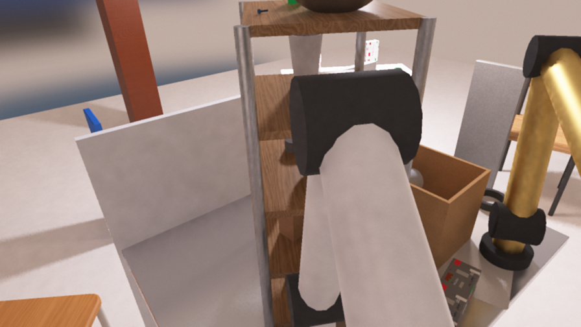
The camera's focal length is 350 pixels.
### Tell which is farther away: the box at <459, 287> or the spot at pixel <106, 323>.
the spot at pixel <106, 323>

### Measure how far the cup at <305, 54> and the box at <459, 287> are from each other. Roughly is fine.
0.58 meters

### Which is the closer of the two, the cup at <305, 54> or the spot at pixel <248, 233>?
the cup at <305, 54>

### Checking: how far is the spot at pixel <522, 212> from my camera right now? Roughly is fine.
0.82 meters

### what is distance of the spot at pixel <399, 179> to the camera
Roughly is fine.
0.26 meters

### is the camera less than 0.5 meters away from the spot at pixel <360, 302>
yes

